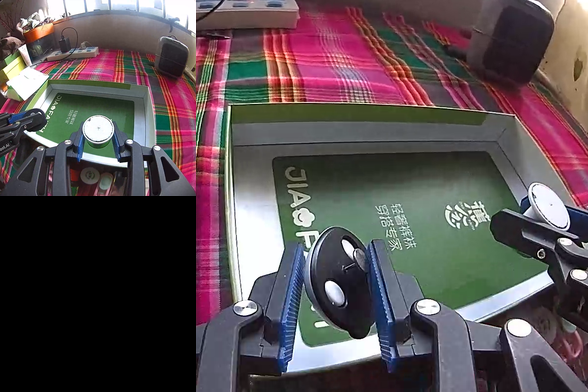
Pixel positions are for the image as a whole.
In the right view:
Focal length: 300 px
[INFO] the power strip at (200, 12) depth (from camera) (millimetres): 242
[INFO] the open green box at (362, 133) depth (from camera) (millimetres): 212
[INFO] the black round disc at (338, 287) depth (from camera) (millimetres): 108
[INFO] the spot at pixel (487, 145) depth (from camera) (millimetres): 276
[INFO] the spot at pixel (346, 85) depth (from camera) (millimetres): 259
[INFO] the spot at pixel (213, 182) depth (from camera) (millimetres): 160
